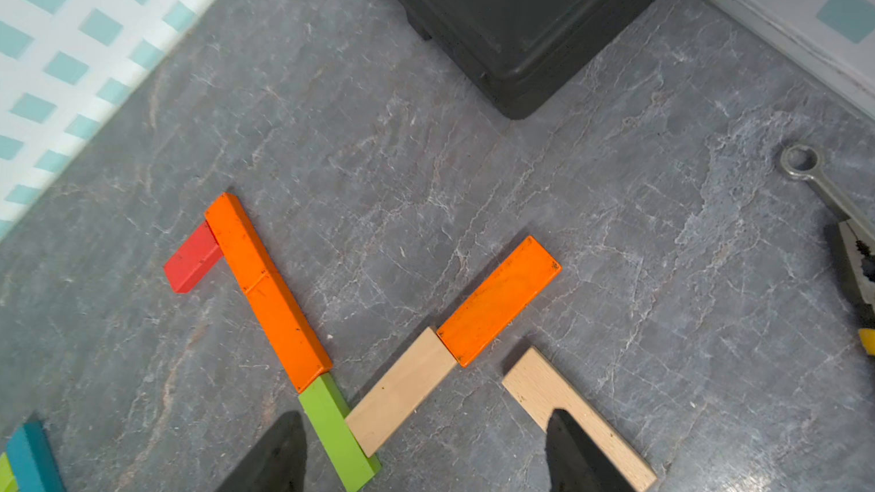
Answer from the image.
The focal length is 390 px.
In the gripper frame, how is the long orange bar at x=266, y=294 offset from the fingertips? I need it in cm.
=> left by 13.5 cm, down by 10.4 cm, forward by 19.6 cm
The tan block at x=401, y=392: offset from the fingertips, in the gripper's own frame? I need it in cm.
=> left by 2.0 cm, down by 13.0 cm, forward by 12.7 cm
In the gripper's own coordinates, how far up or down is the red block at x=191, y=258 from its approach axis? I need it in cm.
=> down by 9.8 cm
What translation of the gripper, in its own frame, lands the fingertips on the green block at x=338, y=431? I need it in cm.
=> left by 6.6 cm, down by 16.4 cm, forward by 12.4 cm
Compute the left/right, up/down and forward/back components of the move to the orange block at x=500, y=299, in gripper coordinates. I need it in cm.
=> right by 4.7 cm, down by 6.9 cm, forward by 14.6 cm
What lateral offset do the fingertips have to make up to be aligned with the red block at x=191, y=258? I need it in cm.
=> left by 21.8 cm
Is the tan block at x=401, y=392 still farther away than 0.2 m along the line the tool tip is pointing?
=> no
